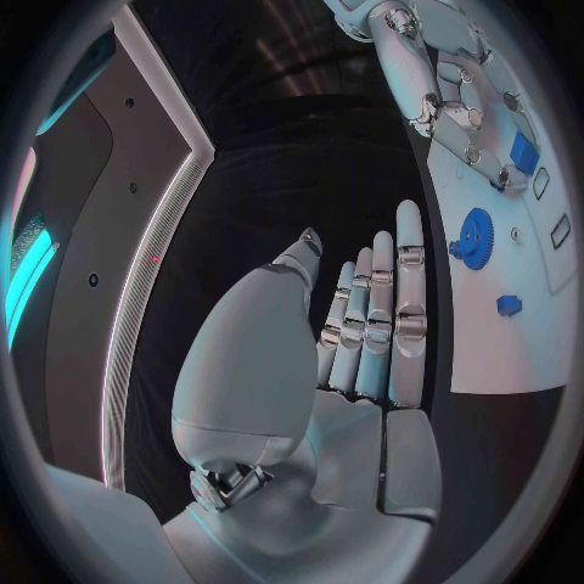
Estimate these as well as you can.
closest between the surface at [333, 242] and the surface at [178, 147]:
The surface at [333, 242].
the surface at [370, 134] depth value:
757 mm.
sensor-to-surface at [173, 214] distance:
1083 mm.
the surface at [270, 139] depth (from camera):
1006 mm.
camera range to the surface at [290, 164]:
867 mm.
camera-to-surface at [229, 205] distance:
953 mm.
